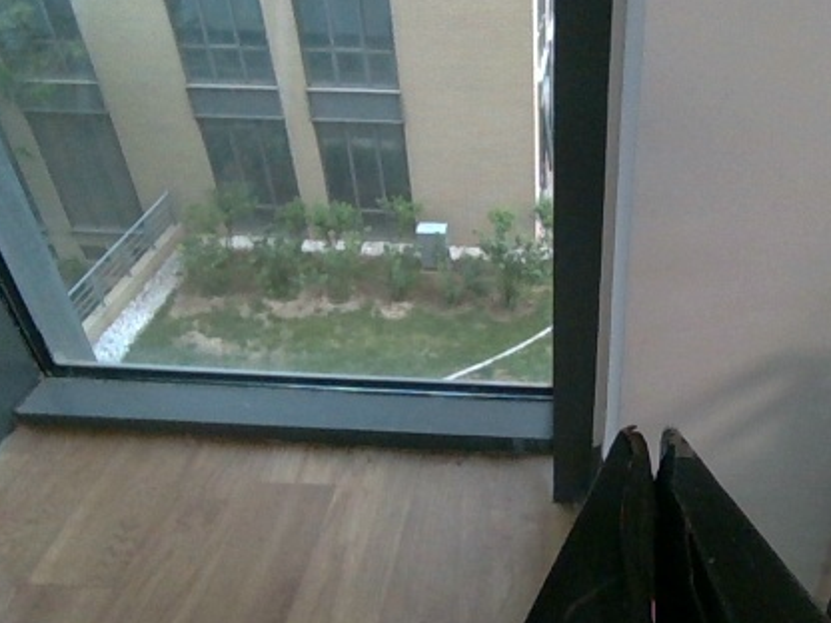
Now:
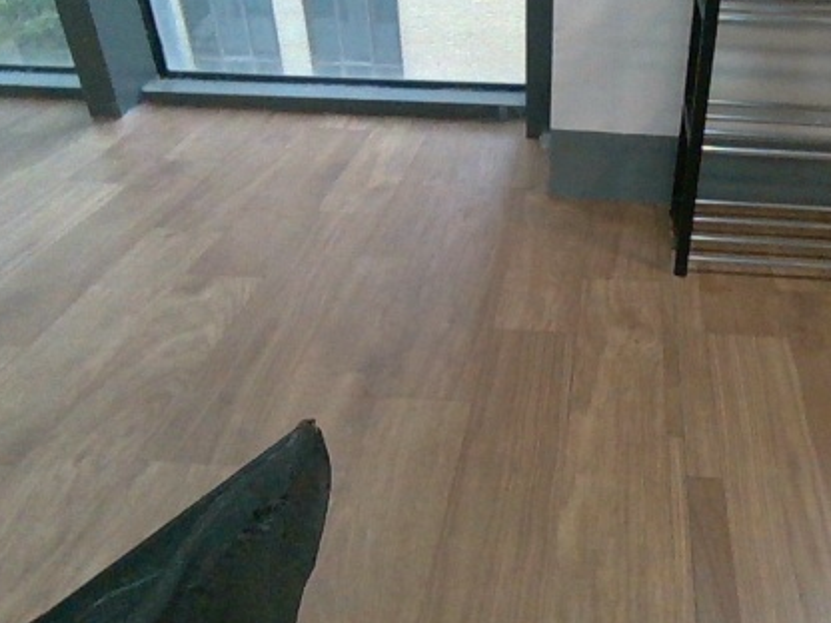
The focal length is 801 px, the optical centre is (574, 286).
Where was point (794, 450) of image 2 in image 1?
hidden
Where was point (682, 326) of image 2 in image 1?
hidden
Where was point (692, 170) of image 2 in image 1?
hidden
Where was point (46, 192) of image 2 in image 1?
out of view
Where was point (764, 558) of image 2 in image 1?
hidden
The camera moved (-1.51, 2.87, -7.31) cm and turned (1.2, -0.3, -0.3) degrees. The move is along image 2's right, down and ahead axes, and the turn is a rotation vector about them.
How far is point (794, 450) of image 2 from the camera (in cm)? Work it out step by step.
Match in image 1: hidden, so can't triangulate
Depth by eye ≈ 82.5 cm
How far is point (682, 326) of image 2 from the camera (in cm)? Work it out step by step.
Match in image 1: hidden, so can't triangulate
Depth by eye ≈ 101.1 cm
